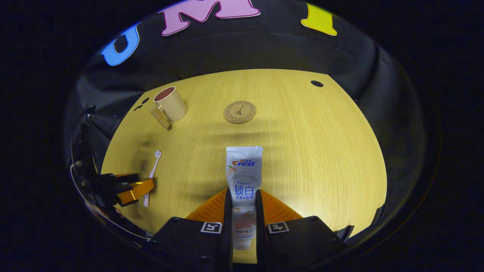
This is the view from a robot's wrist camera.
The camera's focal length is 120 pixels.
> If the image were flipped horizontally, which would be further left, the cup or the white toothpaste tube? Format: JSON
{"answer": "the white toothpaste tube"}
> Quick one: tapping the white toothpaste tube to move it farther from the cup. left or right side, as seen in the image? Format: JSON
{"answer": "left"}
> After a quarter turn clockwise of the image, which of the cup or the white toothpaste tube lies closer to the right edge? Format: JSON
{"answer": "the cup"}
